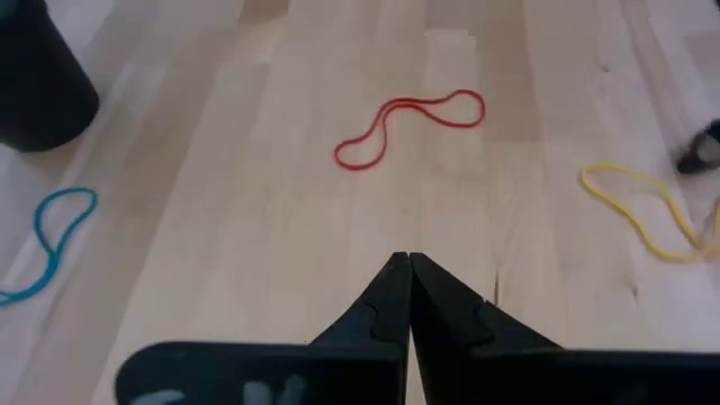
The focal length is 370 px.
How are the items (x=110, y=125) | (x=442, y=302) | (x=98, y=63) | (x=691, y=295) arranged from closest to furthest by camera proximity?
(x=442, y=302)
(x=691, y=295)
(x=110, y=125)
(x=98, y=63)

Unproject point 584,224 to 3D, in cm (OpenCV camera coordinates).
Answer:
(15.5, 1.3, 25.3)

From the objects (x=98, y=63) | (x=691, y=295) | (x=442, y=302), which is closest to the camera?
(x=442, y=302)

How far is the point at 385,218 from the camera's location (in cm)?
26.0

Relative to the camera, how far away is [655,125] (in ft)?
0.950

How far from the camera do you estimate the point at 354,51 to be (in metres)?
0.338

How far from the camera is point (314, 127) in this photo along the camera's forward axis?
0.299m

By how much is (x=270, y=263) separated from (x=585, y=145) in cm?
25.5

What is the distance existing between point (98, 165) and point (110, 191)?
0.098ft

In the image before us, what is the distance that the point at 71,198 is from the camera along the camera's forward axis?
0.904 feet

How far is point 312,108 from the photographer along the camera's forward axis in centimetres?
30.8

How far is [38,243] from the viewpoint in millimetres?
259

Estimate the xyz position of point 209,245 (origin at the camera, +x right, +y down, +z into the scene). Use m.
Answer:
(-0.108, 0.028, 0.255)

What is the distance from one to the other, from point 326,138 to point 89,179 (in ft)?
0.619

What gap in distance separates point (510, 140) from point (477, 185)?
0.051 meters

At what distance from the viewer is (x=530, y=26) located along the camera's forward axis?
347mm

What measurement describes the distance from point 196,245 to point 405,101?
7.86 inches

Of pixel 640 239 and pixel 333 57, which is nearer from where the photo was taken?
pixel 640 239

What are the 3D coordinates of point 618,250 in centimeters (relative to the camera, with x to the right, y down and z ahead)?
(17.2, 3.0, 24.4)

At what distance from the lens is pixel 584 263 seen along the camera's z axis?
0.788 ft

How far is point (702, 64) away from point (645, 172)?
0.140 meters

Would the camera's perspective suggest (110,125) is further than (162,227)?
Yes

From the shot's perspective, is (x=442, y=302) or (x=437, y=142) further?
(x=437, y=142)
